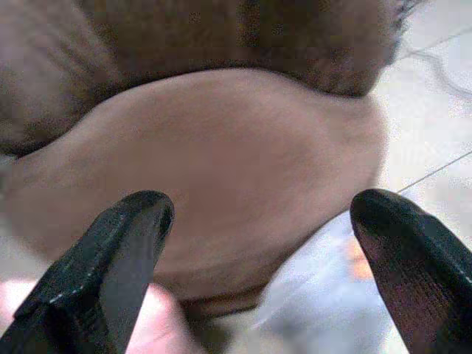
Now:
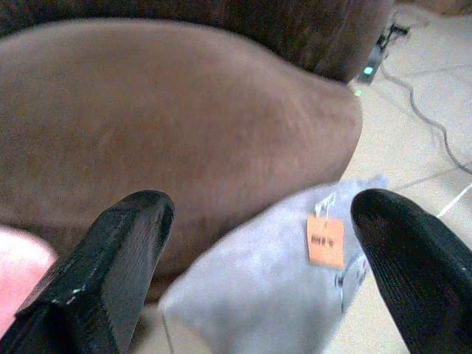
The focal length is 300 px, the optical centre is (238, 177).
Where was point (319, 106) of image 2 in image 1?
[344, 132]
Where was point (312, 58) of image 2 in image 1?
[331, 84]
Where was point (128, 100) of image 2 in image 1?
[191, 165]
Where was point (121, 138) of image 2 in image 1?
[193, 199]
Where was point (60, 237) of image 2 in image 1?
[164, 279]
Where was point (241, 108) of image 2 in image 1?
[279, 152]
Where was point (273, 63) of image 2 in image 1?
[297, 95]
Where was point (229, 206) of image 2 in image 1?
[284, 237]
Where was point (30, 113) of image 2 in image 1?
[125, 191]
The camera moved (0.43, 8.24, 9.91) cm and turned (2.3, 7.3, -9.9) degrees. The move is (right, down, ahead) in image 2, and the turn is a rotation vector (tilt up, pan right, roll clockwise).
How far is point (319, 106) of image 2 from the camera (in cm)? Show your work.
Same point in image 1: (344, 132)
Lens distortion: small
Corrected for the turn = (344, 132) rotated by (-2.3, -7.3, 9.9) degrees = (307, 160)
Parallax in y = 160 − 106 = 54 px
Pixels from centre = 160 − 177 = -17 px
Depth = (focal length × move down − pixels from centre × move ahead) ÷ parallax = (300 × 8.24 − (-17) × 9.91) ÷ 54 = (2472 − (-168.47)) ÷ 54 = 2640.47 ÷ 54 = 48.9 cm
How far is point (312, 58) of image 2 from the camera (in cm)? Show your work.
Same point in image 1: (331, 84)
Lens distortion: small
Corrected for the turn = (331, 84) rotated by (-2.3, -7.3, 9.9) degrees = (303, 113)
Parallax in y = 113 − 58 = 55 px
Pixels from centre = 113 − 177 = -64 px
Depth = (focal length × move down − pixels from centre × move ahead) ÷ parallax = (300 × 8.24 − (-64) × 9.91) ÷ 55 = (2472 − (-634.24)) ÷ 55 = 3106.24 ÷ 55 = 56.5 cm
